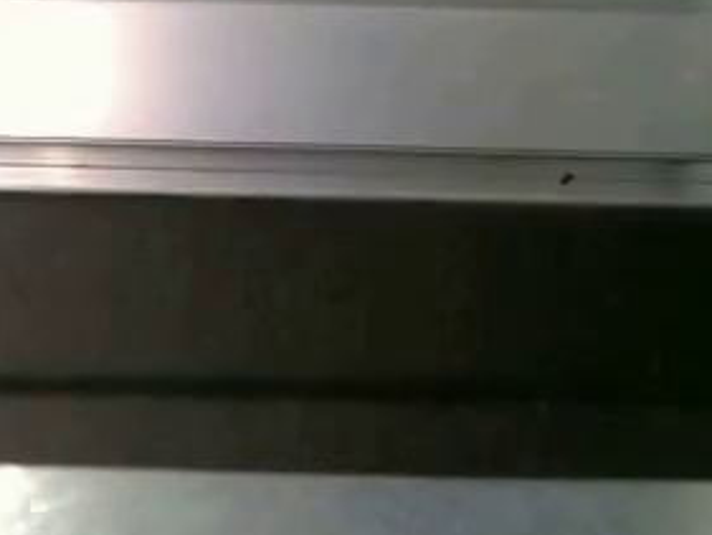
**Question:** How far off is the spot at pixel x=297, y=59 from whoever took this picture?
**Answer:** It's about 22.1 centimetres away.

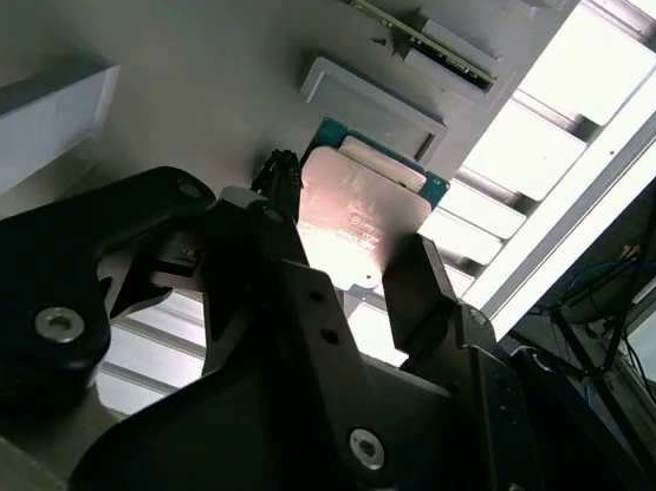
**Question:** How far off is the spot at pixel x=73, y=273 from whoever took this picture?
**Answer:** It's about 7.5 centimetres away.

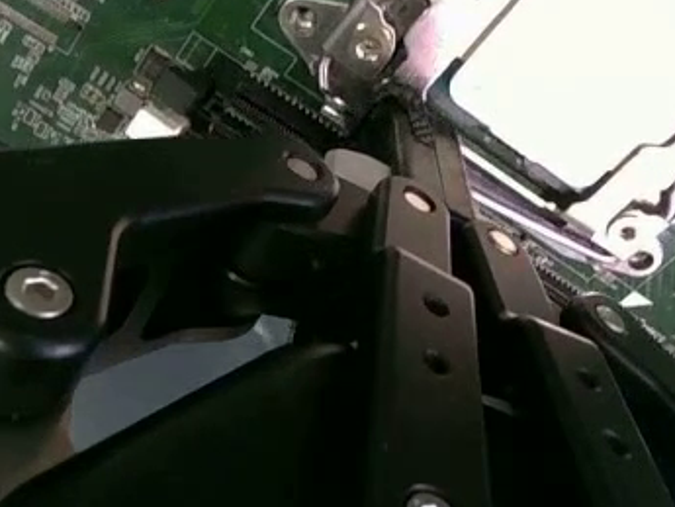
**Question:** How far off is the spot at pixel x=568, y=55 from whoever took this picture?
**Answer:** It's about 14.1 centimetres away.

